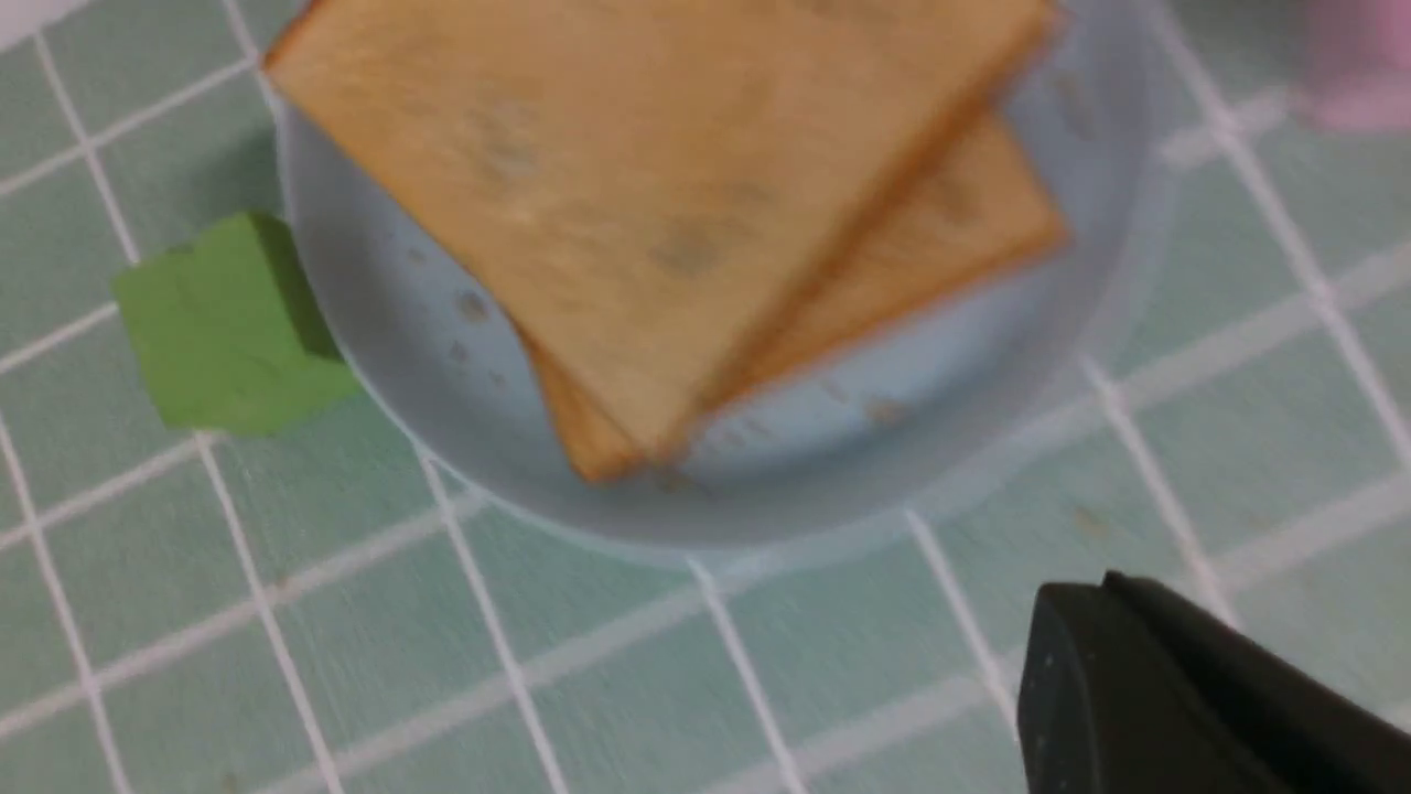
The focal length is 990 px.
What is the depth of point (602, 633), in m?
0.22
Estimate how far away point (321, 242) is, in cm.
22.3
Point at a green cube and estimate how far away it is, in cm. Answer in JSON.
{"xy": [221, 320], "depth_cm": 21.2}
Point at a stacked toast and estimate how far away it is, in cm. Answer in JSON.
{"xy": [663, 167], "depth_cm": 19.8}
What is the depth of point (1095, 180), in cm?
21.5
